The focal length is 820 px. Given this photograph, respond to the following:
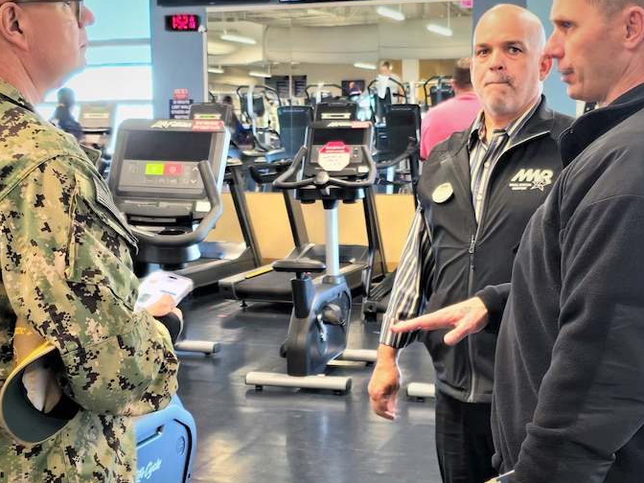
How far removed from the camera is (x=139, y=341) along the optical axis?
1197 millimetres

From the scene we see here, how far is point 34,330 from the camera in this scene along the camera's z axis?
3.78ft

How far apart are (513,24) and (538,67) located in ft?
0.45

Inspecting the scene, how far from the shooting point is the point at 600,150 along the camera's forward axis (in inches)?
47.4

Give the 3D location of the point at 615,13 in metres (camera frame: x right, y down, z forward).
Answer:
(0.45, -0.35, 1.28)

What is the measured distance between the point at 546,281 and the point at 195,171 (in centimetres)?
314

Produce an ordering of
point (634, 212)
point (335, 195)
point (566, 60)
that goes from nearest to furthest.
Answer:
point (634, 212) → point (566, 60) → point (335, 195)

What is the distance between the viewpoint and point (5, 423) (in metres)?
1.13

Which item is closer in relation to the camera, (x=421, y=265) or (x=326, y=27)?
(x=421, y=265)

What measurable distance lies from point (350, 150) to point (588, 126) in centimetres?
436

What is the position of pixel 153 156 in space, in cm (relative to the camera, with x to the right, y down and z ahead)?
(-90, -45, 435)

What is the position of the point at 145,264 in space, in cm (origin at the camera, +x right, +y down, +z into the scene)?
(-94, 12, 433)

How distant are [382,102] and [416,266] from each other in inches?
305

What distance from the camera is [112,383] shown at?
1165 mm

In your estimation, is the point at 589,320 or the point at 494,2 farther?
the point at 494,2

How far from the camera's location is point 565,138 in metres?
1.36

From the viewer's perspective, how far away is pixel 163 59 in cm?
1058

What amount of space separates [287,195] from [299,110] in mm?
2699

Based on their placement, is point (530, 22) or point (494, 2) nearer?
point (530, 22)

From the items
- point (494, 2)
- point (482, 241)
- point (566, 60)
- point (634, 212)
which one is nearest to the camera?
point (634, 212)

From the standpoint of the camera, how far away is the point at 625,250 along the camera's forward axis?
3.70ft

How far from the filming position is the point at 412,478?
136 inches

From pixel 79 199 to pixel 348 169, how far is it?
14.6 ft
